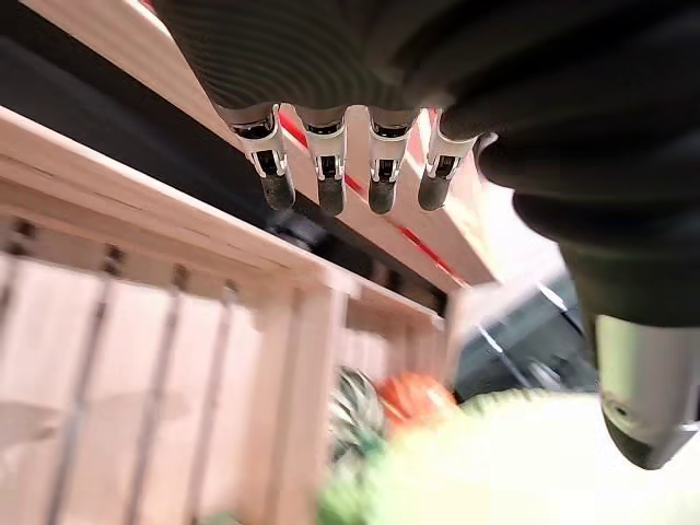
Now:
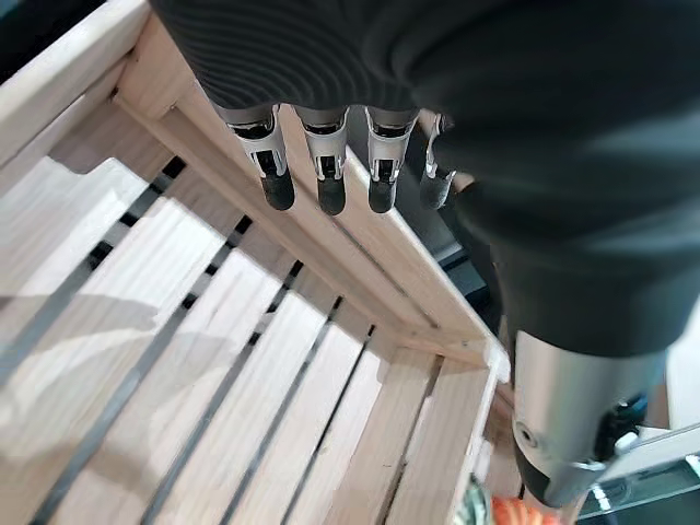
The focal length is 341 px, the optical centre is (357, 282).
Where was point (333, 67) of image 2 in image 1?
on the gripper
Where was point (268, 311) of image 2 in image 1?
[97, 301]
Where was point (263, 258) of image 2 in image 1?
[66, 256]
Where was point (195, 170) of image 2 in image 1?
out of view
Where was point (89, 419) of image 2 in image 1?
out of view
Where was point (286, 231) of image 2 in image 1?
[83, 219]
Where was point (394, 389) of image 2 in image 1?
[268, 331]
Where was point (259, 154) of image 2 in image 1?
on the gripper
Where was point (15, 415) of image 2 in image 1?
out of view
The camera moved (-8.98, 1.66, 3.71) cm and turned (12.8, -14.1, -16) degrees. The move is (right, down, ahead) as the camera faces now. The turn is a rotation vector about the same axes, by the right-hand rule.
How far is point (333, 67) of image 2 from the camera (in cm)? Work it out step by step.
Match in image 1: it moves with the camera, so can't triangulate
Depth by eye ≈ 7.2 cm
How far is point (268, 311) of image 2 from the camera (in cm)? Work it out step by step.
Match in image 1: (97, 301)
Lens distortion: small
With the camera's turn undone = (97, 301) rotated by (-12.8, 14.1, 16) degrees = (202, 317)
Disparity in x = 202 − 268 = -66 px
Pixels from centre = 202 − 357 = -155 px
Depth = (focal length × move right − pixels from centre × move ahead) / disparity = (341 × (-8.98) − (-155) × 3.71) / (-66) = (-3062.18 − (-575.05)) / (-66) = -2487.13 / (-66) = 37.7 cm
